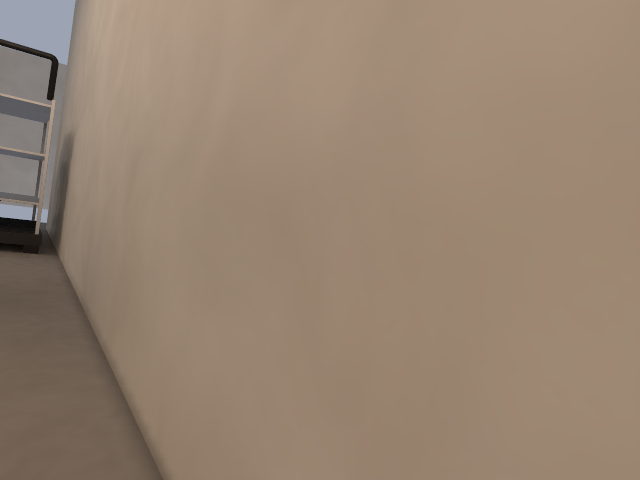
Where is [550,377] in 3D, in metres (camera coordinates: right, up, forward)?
(0.127, -0.076, 0.239)

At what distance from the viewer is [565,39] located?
9.91 inches

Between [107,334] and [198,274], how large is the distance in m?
0.716

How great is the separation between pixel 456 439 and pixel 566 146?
194 millimetres

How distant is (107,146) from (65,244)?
116.7 centimetres

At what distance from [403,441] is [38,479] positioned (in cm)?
66.7

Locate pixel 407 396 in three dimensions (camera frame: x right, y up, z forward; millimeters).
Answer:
(65, -116, 320)

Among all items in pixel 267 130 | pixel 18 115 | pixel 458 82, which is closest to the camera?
pixel 458 82

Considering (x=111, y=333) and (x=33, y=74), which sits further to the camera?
(x=33, y=74)

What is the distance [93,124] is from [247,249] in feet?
5.919

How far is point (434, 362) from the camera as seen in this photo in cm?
30.4

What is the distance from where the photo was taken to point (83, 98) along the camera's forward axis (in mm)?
2493

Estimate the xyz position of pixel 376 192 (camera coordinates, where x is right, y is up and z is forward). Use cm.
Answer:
(4.8, 4.1, 37.1)

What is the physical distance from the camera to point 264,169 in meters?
0.546

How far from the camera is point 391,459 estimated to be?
1.072 ft

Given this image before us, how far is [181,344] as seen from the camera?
0.729m

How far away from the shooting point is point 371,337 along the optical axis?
0.358m

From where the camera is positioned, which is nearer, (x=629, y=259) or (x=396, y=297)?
(x=629, y=259)

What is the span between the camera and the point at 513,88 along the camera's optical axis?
0.904 ft

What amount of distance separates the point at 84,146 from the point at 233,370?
2.072m

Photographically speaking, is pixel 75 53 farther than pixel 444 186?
Yes

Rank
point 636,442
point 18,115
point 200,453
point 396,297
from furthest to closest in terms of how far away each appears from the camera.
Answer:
point 18,115 → point 200,453 → point 396,297 → point 636,442

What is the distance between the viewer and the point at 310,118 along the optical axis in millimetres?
470
